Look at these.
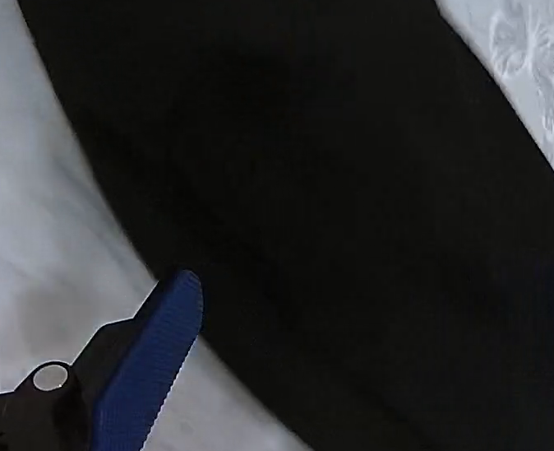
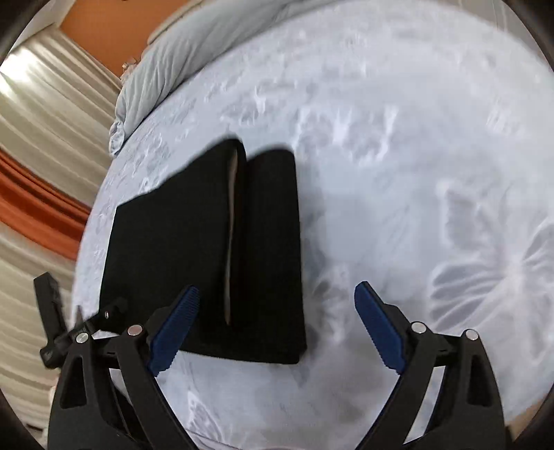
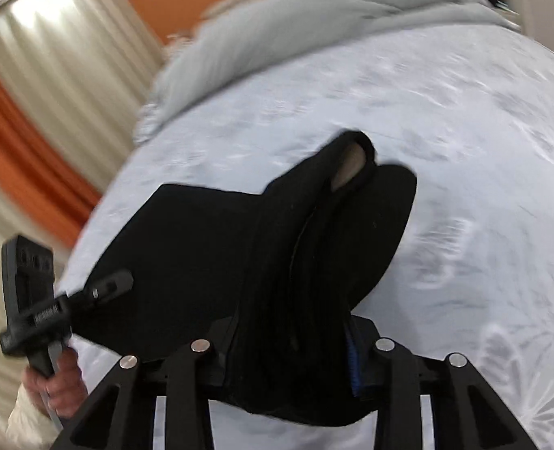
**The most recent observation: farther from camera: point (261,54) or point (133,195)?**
Point (261,54)

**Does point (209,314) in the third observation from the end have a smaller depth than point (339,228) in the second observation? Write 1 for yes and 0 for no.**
0

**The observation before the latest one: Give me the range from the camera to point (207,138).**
32.9 centimetres

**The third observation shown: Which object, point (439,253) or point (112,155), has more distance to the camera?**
Point (112,155)

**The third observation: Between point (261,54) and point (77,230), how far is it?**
139.5 centimetres

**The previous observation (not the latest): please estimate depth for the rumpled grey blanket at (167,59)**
60.9 centimetres

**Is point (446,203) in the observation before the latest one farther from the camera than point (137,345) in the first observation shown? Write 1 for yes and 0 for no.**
1

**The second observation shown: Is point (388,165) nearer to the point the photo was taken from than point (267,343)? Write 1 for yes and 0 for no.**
0

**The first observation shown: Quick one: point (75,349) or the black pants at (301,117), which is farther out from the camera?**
The black pants at (301,117)

